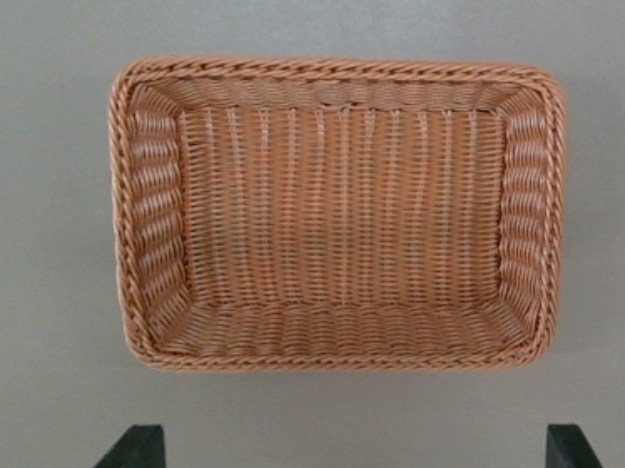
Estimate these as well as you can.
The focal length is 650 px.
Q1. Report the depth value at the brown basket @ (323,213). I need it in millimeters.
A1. 554mm

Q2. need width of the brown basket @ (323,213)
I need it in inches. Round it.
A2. 9in

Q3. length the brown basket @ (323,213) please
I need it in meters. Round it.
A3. 0.34m

